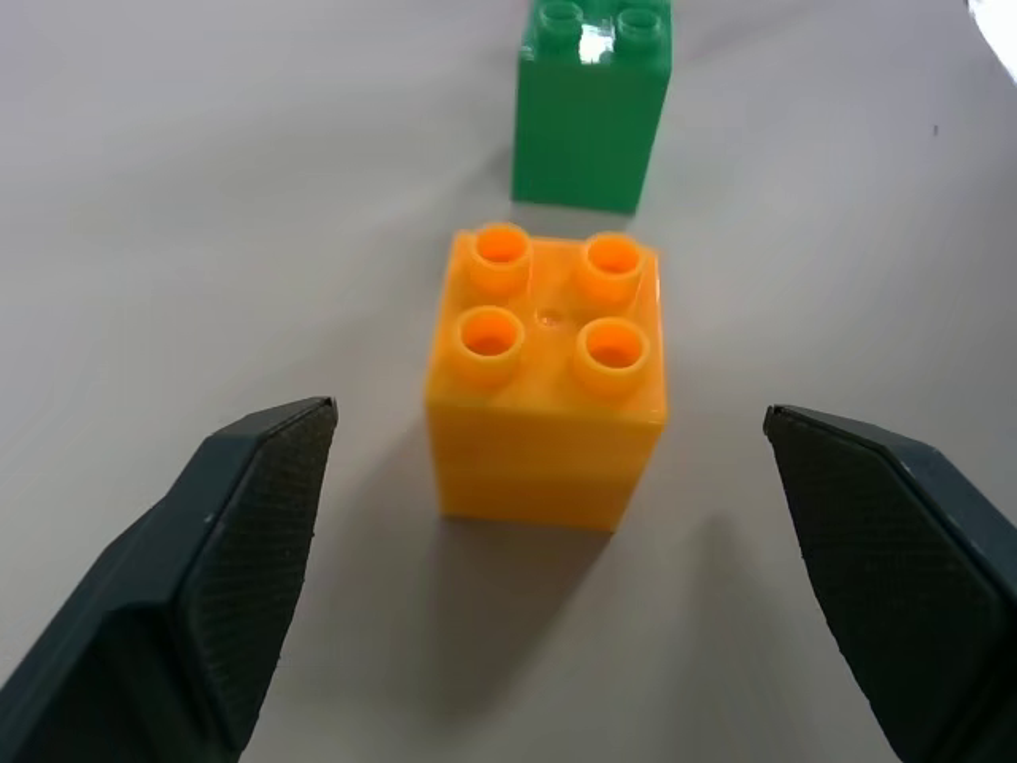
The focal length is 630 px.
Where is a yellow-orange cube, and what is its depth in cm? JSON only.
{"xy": [545, 396], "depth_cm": 8.8}
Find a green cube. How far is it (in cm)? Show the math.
Position in the image: (595, 56)
Endpoints: (516, 100), (661, 107)
Apparent span = sqrt((661 - 516)**2 + (107 - 100)**2) = 145 px
True span ~ 3.2 cm
Depth = focal length * true span / apparent span = 630 * 3.2 / 145 = 13.9 cm
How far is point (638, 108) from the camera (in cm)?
13.8
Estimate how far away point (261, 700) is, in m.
0.070
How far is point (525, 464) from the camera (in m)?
0.098
